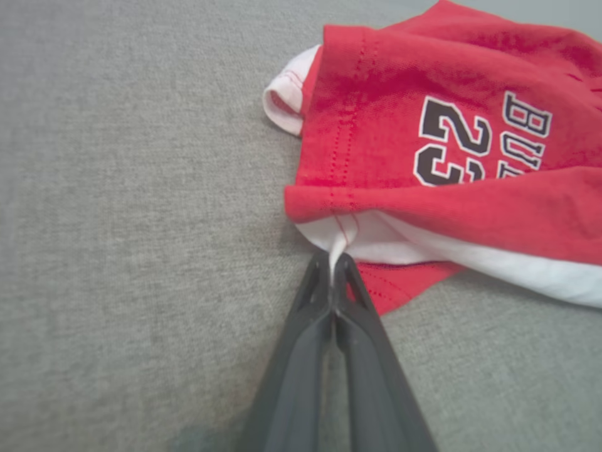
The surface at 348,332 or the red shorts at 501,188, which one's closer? surface at 348,332
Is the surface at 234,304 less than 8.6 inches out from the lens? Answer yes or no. Yes
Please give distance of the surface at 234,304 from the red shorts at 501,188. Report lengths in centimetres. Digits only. 9.9
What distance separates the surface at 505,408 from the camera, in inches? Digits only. 3.7
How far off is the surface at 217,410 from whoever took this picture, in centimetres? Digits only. 7.8
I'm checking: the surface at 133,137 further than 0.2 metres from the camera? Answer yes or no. No
